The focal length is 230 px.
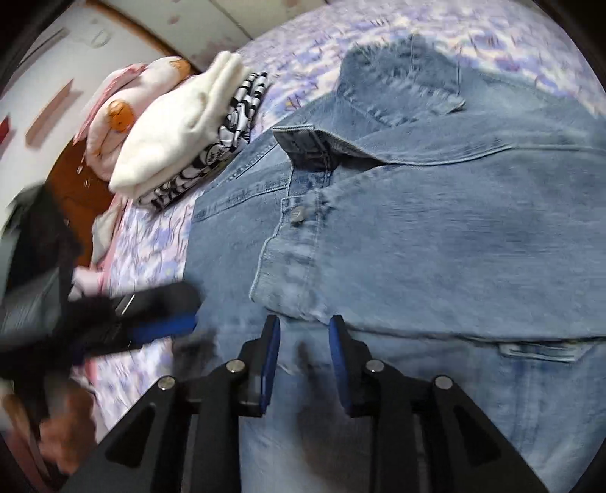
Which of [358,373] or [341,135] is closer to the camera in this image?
[358,373]

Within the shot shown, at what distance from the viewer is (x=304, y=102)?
0.259 metres

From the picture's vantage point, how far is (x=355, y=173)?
17.2 centimetres

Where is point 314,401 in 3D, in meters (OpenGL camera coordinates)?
(0.008, -0.096, -0.136)

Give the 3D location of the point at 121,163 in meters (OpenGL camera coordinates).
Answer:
(-0.341, 0.180, -0.307)

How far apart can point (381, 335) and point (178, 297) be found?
0.117 metres

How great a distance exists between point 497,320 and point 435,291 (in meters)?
0.044

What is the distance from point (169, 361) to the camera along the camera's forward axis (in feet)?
0.752

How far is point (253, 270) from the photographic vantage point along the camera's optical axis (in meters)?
0.198

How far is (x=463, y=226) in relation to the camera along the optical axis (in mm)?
119

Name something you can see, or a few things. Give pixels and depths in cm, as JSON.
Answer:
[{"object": "denim jacket", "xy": [435, 227], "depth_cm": 12.9}]

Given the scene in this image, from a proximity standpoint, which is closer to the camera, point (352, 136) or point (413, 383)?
point (413, 383)

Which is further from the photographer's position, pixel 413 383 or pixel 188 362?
pixel 188 362

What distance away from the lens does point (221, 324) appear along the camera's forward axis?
0.199 meters

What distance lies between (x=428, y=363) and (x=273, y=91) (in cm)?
43.3

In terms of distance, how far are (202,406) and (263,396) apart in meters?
0.022

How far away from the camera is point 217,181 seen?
285 mm

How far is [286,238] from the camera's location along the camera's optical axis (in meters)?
0.185
